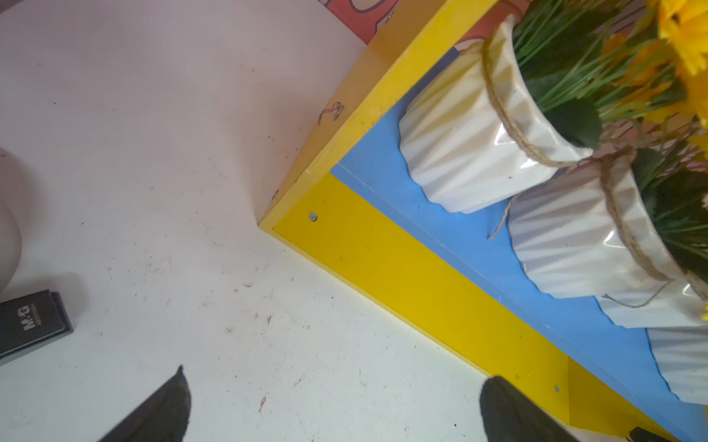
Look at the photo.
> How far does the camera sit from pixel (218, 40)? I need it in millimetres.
Estimated at 324 millimetres.
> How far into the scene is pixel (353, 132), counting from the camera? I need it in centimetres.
Roughly 14.3 centimetres.
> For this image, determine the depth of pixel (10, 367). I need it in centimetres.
The depth is 17.1 centimetres.
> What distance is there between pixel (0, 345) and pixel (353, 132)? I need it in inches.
Around 8.7 inches.
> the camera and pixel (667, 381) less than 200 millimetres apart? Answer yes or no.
no
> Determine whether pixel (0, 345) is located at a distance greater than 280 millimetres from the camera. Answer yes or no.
no
